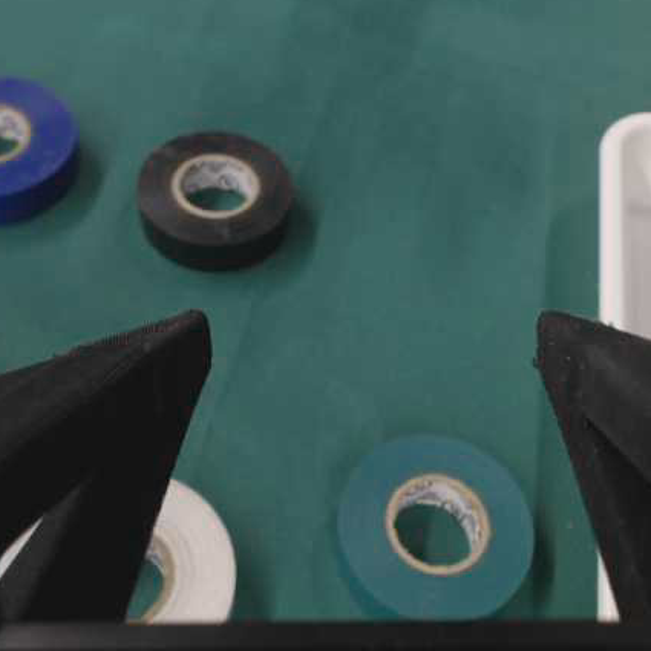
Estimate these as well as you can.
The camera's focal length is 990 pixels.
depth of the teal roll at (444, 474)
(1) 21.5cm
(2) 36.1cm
2
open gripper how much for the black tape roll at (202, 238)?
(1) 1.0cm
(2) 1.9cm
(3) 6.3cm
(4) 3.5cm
3
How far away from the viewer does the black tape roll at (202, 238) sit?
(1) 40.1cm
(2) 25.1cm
1
